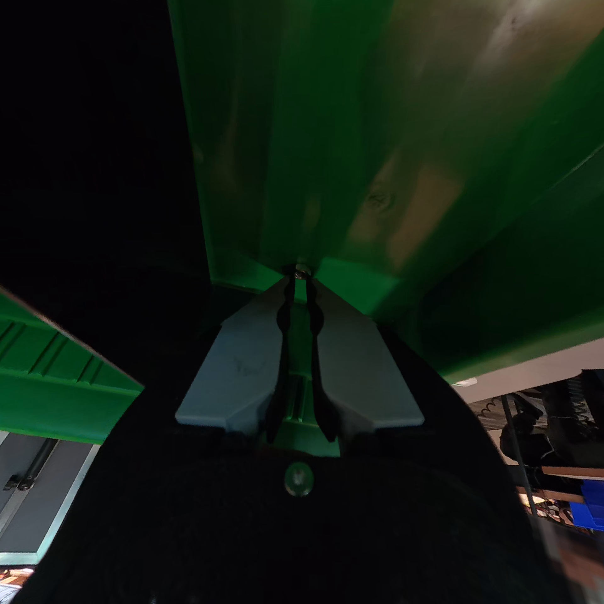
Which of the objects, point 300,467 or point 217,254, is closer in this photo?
point 300,467

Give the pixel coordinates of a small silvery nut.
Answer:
(300, 271)

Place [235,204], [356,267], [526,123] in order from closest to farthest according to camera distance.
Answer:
[526,123] → [235,204] → [356,267]

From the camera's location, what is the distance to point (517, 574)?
3.9cm

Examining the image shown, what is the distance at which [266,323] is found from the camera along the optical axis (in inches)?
3.81

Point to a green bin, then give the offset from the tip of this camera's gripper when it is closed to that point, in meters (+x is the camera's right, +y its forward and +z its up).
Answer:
(359,131), offset (0.020, -0.068, 0.042)

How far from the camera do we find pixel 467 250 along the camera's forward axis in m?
0.121

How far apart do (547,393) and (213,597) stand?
7.479 ft

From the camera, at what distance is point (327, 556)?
0.041 metres

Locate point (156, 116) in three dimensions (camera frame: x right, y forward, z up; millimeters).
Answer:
(-41, 72, 52)

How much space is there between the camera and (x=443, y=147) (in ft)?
0.279

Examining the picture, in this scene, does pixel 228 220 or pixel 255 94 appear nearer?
pixel 255 94

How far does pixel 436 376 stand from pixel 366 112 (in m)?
0.084

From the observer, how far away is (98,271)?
2.37 inches

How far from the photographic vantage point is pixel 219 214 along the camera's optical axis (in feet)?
0.400

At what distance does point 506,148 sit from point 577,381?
2104 mm

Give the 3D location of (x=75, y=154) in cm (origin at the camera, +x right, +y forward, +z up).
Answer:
(-4.3, 4.8, 2.8)

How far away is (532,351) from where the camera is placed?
95 millimetres

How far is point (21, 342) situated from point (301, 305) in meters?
0.155
